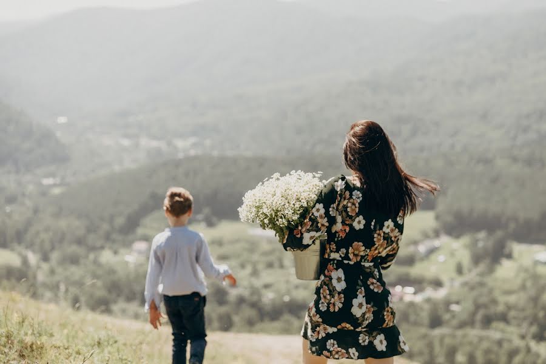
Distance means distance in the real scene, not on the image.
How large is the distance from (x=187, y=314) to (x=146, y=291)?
1.40ft

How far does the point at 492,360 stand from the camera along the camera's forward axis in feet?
227

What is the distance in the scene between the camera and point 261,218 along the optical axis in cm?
452

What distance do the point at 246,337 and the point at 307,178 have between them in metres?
7.96

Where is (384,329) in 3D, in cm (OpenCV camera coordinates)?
(76, 100, 444)

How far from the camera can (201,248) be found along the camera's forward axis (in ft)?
18.6

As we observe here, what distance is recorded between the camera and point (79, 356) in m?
5.30

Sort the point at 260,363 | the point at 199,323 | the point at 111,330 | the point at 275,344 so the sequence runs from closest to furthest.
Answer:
the point at 199,323, the point at 111,330, the point at 260,363, the point at 275,344

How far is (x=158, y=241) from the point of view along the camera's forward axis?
5617 millimetres

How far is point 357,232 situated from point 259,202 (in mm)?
726

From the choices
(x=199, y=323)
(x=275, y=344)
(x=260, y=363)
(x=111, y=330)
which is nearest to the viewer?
(x=199, y=323)

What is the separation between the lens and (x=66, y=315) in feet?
27.7

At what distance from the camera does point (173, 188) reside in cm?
570

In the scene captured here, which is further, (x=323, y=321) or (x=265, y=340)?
(x=265, y=340)

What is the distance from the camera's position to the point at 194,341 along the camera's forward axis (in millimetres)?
5848

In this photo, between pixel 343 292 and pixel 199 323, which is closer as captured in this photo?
pixel 343 292

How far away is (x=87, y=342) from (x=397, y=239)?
10.9 feet

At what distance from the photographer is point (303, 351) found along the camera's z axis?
4.52m

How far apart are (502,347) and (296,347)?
6991cm

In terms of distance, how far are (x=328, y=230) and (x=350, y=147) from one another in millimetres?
577

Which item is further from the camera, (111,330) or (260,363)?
(260,363)

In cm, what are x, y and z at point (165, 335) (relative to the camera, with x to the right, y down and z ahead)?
(-164, 234, 992)

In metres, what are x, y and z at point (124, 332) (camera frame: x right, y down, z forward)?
(-1.96, 1.98, 8.59)
